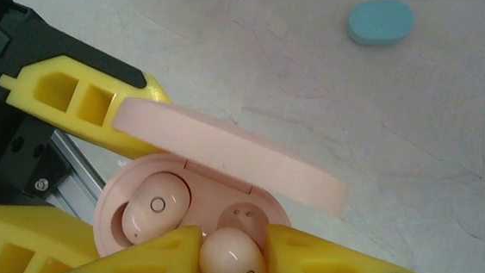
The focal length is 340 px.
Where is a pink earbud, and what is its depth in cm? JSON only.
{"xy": [158, 204], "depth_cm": 9.0}
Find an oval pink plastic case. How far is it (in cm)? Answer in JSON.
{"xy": [227, 165], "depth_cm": 6.4}
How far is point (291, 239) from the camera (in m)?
0.080
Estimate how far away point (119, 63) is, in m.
0.103
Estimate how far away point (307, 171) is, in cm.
6.6
